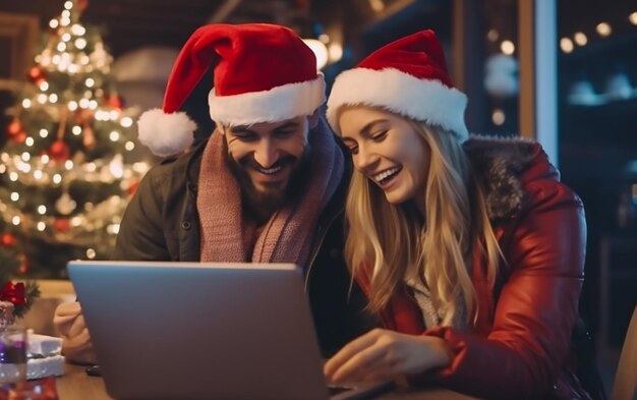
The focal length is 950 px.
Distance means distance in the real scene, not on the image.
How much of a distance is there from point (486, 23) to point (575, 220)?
10.6 feet

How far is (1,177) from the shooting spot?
5969mm

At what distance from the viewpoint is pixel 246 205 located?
7.31 feet

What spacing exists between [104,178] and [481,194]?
138 inches

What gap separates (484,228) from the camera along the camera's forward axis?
178cm

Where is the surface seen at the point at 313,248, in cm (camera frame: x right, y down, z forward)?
(-1, 11, 212)

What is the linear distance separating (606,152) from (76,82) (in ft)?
8.90

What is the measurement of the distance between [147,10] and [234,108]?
551 centimetres

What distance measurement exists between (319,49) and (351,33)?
0.94 meters

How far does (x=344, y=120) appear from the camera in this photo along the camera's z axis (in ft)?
6.21

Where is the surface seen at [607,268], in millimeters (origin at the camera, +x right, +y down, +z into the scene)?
(1309, 308, 4316)

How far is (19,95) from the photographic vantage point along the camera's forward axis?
16.7 ft

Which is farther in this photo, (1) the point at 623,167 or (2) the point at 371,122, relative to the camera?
(1) the point at 623,167

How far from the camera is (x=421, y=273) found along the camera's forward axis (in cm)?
185

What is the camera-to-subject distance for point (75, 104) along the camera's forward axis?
5004 millimetres

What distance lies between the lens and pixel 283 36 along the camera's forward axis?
83.7 inches

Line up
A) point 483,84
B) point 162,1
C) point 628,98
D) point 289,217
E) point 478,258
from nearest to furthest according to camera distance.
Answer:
point 478,258 → point 289,217 → point 628,98 → point 483,84 → point 162,1

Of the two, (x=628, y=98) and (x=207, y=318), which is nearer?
(x=207, y=318)

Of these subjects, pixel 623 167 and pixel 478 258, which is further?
pixel 623 167

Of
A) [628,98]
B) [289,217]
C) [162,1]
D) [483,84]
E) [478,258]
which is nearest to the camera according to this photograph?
[478,258]

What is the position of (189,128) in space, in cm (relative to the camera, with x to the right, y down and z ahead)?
(-31, -17, 230)

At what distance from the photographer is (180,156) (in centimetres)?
231

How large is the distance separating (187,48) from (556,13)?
243 cm
